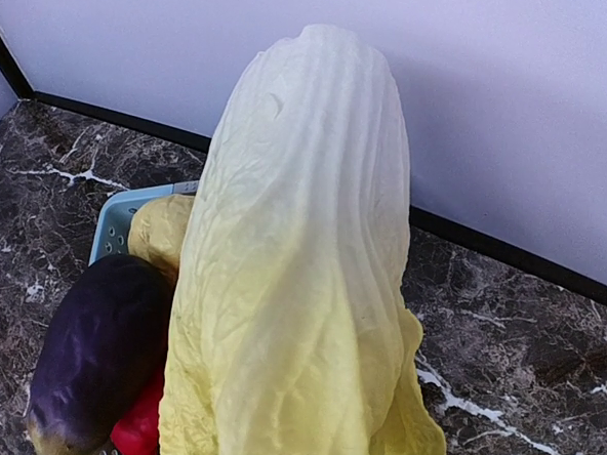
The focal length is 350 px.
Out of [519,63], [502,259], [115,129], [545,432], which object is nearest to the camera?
[519,63]

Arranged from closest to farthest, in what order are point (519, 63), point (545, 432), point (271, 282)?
point (271, 282), point (519, 63), point (545, 432)

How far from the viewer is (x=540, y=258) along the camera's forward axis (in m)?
0.33

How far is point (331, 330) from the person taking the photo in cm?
7.3

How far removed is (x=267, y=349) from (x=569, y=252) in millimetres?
373

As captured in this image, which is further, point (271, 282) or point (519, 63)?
point (519, 63)

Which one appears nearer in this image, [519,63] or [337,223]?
[337,223]

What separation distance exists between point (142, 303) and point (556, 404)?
0.35 m

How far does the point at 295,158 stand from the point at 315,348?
47 millimetres

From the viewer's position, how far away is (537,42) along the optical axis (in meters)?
0.17

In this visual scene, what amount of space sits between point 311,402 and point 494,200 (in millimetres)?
303

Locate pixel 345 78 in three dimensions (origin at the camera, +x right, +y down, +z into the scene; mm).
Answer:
(13, -47, 103)

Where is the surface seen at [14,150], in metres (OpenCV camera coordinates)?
(-0.468, -0.124, 0.426)

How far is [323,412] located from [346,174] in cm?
5.7

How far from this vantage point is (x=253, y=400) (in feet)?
0.21

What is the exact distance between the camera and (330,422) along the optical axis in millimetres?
65

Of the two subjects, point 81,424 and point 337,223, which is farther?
point 81,424

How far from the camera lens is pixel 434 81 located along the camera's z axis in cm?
23.8

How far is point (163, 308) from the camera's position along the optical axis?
188 mm

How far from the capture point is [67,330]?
0.15 meters

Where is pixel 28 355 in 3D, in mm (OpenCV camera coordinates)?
(-286, 135, 271)

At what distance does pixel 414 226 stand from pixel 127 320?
0.28 m

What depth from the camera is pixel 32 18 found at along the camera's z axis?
13.91 inches
